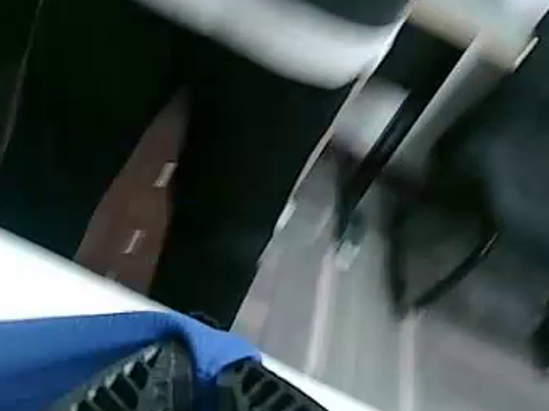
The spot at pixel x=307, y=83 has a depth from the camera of 0.801 meters.
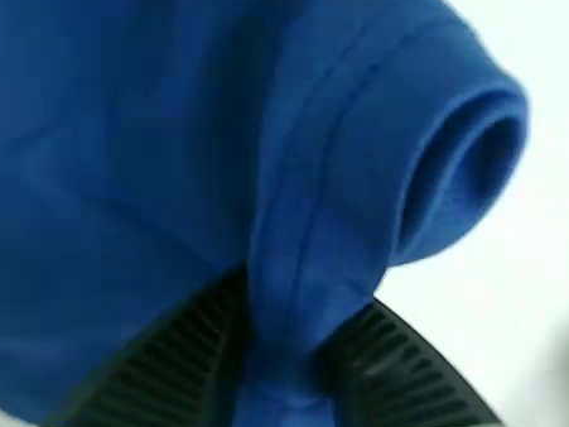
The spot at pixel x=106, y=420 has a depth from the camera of 0.086 meters.
